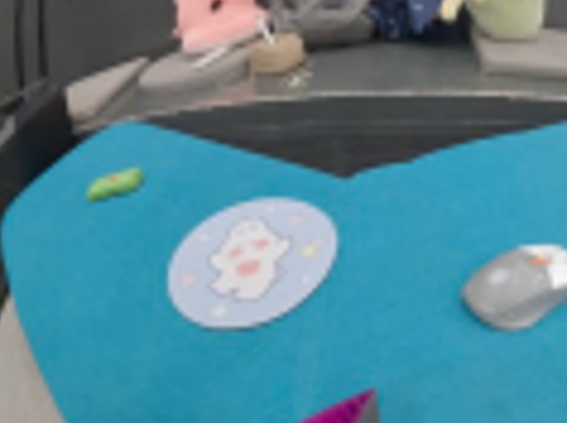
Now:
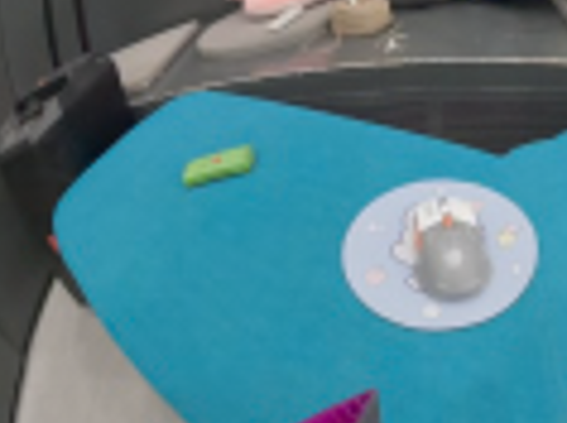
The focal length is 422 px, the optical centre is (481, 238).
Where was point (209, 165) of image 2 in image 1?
[107, 183]
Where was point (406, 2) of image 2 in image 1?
[325, 41]
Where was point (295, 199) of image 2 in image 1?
[157, 214]
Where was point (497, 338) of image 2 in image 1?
[265, 343]
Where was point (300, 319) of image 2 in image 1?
[127, 311]
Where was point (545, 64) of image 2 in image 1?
[435, 95]
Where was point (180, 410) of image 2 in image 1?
[43, 374]
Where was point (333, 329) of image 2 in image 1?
[145, 321]
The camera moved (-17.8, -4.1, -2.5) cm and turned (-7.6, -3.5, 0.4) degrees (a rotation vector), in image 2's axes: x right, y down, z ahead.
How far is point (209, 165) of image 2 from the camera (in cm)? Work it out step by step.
Same point in image 1: (107, 183)
Lens distortion: too large to triangulate
Estimated depth ≈ 48.5 cm
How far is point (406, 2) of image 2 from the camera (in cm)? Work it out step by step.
Same point in image 1: (325, 41)
Lens distortion: too large to triangulate
Estimated depth ≈ 100.5 cm
